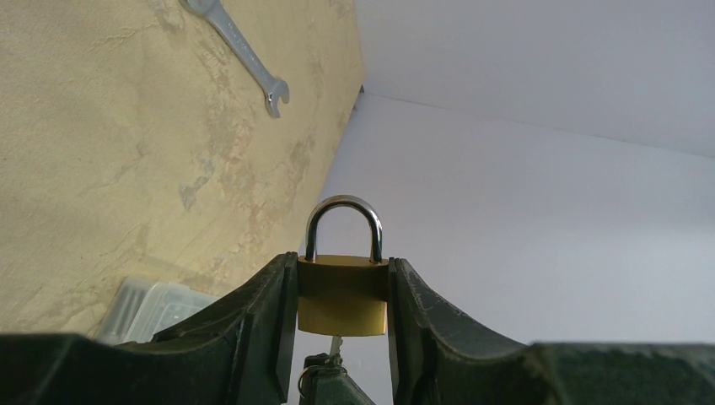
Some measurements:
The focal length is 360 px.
Which has the larger distance to the camera, the point at x=68, y=305 or the point at x=590, y=56? the point at x=590, y=56
What distance is the point at x=83, y=132 from the camera at in inches? 9.6 inches
dist the point at x=68, y=305 to the point at x=590, y=56 in inches? 30.0 inches
Depth reading at the point at x=545, y=116 in inches? 30.1 inches
If I drew a straight line from the point at x=498, y=124 to the point at x=545, y=116, how long would it be in inches? 3.8 inches
